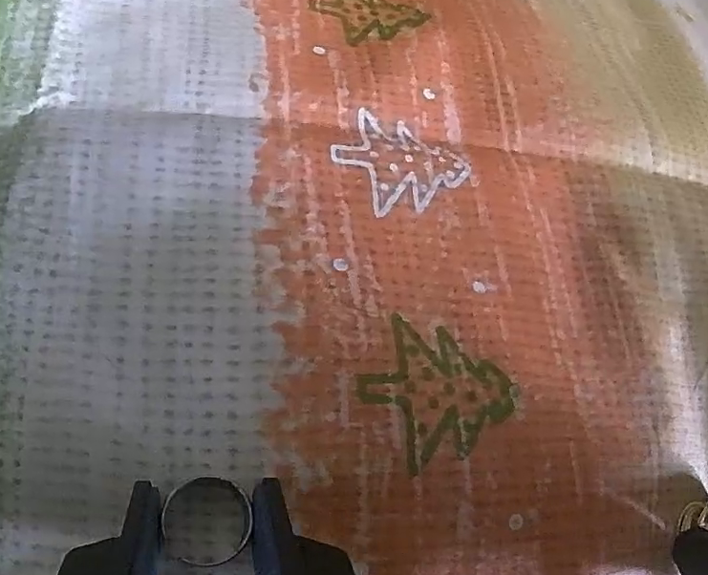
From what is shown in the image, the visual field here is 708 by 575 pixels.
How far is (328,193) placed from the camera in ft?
0.507

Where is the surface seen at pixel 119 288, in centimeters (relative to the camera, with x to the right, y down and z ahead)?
(-5.3, 0.0, 12.7)

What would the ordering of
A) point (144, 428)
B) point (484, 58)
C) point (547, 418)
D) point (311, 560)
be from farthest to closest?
point (484, 58)
point (547, 418)
point (144, 428)
point (311, 560)

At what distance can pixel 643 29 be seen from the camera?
0.797ft

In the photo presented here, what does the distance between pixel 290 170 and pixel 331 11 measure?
0.236 ft

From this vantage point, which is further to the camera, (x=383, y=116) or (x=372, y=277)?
(x=383, y=116)

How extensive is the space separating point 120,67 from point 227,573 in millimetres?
139

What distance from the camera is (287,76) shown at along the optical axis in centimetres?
16.8

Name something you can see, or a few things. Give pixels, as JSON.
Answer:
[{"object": "plain silver metal ring", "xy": [206, 536]}]

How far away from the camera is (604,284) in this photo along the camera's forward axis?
0.558 feet

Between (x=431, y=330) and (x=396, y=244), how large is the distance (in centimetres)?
2.5

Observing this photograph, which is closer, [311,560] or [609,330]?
[311,560]

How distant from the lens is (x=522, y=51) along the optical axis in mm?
204

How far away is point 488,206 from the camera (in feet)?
0.553

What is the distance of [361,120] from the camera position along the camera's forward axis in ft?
0.554

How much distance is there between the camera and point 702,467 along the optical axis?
157mm

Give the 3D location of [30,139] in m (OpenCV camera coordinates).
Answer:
(-0.083, -0.042, 0.136)

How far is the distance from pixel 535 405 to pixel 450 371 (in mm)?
26
